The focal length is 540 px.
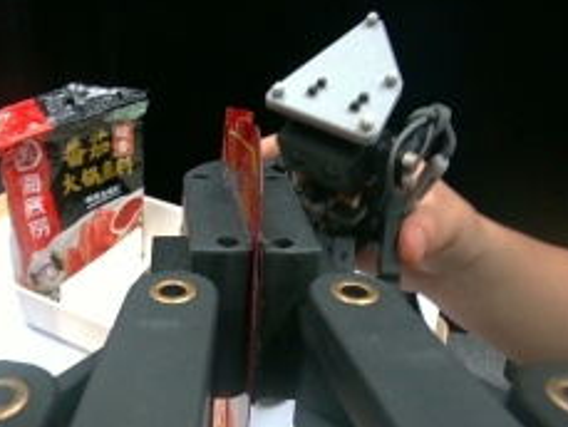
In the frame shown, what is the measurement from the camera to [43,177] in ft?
1.380

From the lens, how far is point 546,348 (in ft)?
1.227

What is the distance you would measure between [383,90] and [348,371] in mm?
200

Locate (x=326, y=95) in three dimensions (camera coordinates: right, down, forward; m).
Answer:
(0.018, -0.053, 0.249)

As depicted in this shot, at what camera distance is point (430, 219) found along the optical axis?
284 millimetres

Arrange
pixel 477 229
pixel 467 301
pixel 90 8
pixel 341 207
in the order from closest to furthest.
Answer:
pixel 341 207
pixel 477 229
pixel 467 301
pixel 90 8

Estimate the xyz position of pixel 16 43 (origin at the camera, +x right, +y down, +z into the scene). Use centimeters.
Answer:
(-69.1, -44.3, 130.7)

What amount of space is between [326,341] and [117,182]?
0.444 meters

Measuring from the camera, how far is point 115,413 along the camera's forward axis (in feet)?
0.174

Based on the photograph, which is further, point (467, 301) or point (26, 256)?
point (26, 256)

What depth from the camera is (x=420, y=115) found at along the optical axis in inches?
10.30

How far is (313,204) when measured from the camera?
0.895 ft

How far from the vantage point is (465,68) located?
2.989 ft

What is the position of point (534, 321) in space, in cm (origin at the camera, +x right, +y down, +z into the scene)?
(15.4, 6.8, 36.2)

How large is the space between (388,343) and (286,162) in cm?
20.6

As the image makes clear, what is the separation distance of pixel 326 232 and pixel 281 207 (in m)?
0.167

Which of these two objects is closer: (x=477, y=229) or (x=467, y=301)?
(x=477, y=229)

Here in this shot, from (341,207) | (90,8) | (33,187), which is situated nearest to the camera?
(341,207)

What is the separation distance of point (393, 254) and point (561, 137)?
746 mm

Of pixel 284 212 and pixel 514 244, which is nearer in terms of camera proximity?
pixel 284 212

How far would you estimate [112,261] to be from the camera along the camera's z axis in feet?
1.640

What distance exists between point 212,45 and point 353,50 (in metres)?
0.878

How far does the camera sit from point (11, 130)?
14.76 inches
